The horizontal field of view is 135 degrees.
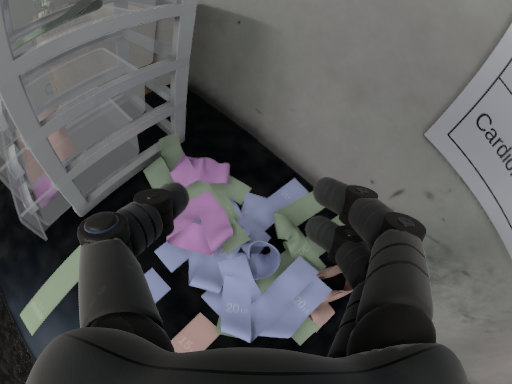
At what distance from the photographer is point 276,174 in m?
0.519

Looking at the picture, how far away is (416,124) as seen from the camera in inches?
12.04

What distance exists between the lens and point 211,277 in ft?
1.128

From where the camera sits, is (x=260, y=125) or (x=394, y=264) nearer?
(x=394, y=264)

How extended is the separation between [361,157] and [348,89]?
148 mm

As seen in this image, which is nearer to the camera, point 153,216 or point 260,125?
point 153,216

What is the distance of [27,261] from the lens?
0.800ft

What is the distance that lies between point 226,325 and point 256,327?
0.171 feet

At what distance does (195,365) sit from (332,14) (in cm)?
45.6

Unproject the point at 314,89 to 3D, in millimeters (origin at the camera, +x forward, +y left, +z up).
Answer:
(407, -122, 213)

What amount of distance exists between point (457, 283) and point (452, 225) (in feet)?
0.722

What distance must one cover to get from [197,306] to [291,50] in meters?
0.519

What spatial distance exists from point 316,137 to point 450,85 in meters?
0.314

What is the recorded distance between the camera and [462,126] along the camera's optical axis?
0.237 m

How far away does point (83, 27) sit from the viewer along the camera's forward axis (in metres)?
0.138

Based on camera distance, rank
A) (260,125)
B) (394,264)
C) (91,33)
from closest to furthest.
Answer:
1. (394,264)
2. (91,33)
3. (260,125)

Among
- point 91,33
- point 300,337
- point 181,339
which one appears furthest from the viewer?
point 300,337

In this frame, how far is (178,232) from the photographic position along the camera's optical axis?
366 mm

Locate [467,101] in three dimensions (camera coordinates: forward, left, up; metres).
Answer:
(0.210, -0.342, 0.146)

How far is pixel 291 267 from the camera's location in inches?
15.15

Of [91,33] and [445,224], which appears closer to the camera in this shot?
[91,33]

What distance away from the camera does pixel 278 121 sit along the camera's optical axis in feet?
1.707

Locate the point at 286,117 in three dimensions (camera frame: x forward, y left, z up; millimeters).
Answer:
(498, -73, 179)
